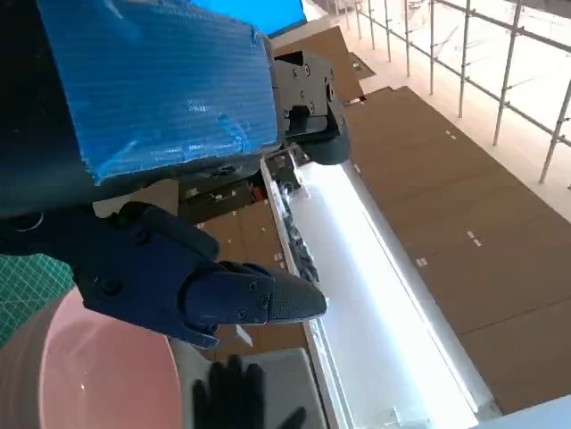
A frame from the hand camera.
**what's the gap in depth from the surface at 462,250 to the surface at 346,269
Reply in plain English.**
Around 0.52 metres deeper.

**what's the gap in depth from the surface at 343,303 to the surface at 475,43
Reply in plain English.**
Around 0.80 metres deeper.

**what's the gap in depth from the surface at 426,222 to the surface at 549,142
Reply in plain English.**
Around 0.51 metres deeper.

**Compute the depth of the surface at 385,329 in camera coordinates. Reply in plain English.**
The camera is 2.04 metres from the surface at 385,329.

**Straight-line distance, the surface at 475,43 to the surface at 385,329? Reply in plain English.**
About 2.63 metres, straight-line.

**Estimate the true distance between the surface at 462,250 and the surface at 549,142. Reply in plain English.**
About 1.44 metres.

